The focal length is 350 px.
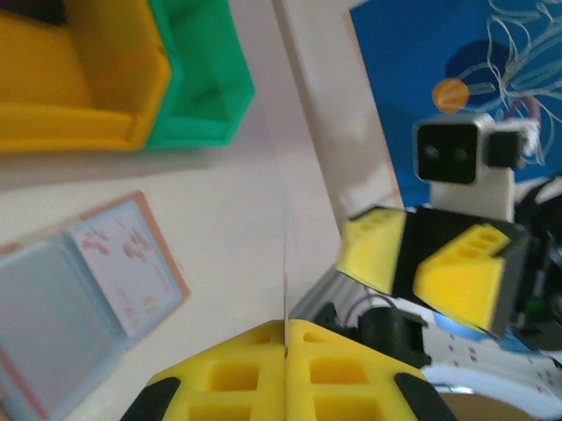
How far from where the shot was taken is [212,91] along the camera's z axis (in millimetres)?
347

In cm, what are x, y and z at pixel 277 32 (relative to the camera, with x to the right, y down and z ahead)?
(-0.8, -34.3, 66.1)

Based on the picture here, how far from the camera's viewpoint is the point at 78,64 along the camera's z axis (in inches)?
10.60

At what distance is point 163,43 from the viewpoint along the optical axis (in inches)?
9.76

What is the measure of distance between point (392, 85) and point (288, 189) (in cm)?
32.9

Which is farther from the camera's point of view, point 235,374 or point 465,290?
point 465,290

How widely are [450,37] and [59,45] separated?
2.074ft

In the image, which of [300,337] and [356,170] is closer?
[300,337]

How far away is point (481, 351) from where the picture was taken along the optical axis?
415 millimetres

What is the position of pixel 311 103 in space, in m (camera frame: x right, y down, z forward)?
(0.065, -0.233, 0.752)

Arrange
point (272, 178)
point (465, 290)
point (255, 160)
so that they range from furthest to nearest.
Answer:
point (272, 178) > point (255, 160) > point (465, 290)

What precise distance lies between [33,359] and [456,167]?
0.28 meters

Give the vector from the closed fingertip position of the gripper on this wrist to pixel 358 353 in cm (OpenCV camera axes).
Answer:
(1.5, -0.5, -2.2)

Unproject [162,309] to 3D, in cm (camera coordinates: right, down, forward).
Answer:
(-9.9, 8.3, 28.6)

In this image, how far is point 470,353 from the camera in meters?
0.41

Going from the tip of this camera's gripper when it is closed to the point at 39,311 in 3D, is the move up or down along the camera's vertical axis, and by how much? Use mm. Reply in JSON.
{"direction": "down", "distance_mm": 26}

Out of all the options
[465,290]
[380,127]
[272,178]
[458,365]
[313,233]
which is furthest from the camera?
[380,127]

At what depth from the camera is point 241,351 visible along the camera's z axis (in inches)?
2.90

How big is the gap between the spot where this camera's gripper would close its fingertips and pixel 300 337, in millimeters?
14

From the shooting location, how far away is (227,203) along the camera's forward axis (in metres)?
0.40

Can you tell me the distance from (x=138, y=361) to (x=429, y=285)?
21.9cm

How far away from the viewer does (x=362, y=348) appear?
2.93 inches

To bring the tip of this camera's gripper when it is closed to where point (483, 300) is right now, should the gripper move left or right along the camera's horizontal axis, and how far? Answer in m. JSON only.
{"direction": "right", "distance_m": 0.090}

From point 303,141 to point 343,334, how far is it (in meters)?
0.35

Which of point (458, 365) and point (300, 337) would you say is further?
point (458, 365)

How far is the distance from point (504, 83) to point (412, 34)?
188mm

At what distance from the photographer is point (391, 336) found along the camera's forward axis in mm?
409
